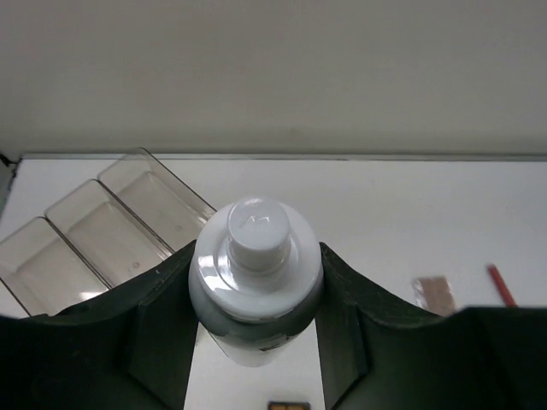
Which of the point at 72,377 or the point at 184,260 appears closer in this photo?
the point at 72,377

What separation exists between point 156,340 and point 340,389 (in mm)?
54

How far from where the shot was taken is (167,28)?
1.262 feet

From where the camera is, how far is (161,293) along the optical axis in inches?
3.68

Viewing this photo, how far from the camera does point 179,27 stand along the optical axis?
0.385 m

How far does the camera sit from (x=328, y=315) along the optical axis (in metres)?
0.112

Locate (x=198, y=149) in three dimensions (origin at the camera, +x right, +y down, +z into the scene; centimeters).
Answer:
(-12.2, -10.5, 57.1)

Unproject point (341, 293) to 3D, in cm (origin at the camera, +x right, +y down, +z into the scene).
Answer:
(2.0, 2.3, 9.2)

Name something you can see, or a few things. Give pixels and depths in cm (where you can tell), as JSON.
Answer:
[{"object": "clear compartmented box", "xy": [102, 229]}, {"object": "white-capped bottle", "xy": [255, 260], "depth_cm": 9.7}]

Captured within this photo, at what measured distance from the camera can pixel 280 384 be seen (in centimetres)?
40.8

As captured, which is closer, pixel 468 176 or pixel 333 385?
pixel 333 385

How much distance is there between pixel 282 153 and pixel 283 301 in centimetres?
50.0

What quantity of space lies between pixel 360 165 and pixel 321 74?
0.602ft

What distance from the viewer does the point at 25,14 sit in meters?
0.363

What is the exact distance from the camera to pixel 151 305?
86 mm

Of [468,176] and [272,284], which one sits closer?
[272,284]

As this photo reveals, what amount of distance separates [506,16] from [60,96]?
0.585 meters

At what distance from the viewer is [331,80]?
464 millimetres
